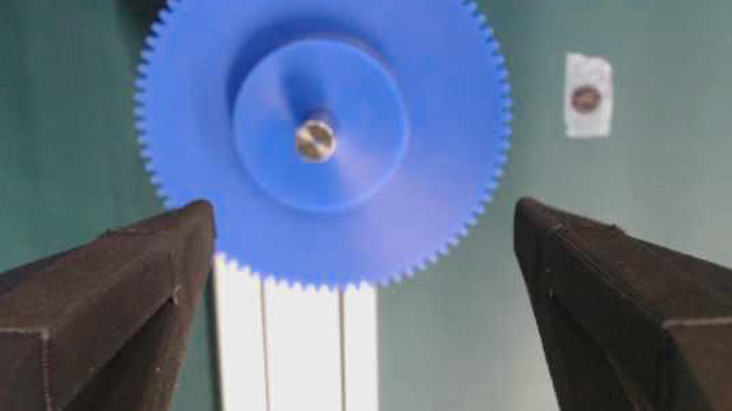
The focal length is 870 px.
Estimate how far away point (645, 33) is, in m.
0.334
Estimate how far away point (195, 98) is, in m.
0.287
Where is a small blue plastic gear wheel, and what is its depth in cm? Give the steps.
Position in the image: (332, 31)
Edges: (136, 100), (508, 115)
Span in pixels = sqrt((508 - 136)**2 + (115 - 100)**2) = 372 px
Actual span ~ 12.4 cm
Distance = focal length * actual span / span in pixels = 870 * 12.4 / 372 = 29.0 cm
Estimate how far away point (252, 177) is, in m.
0.293
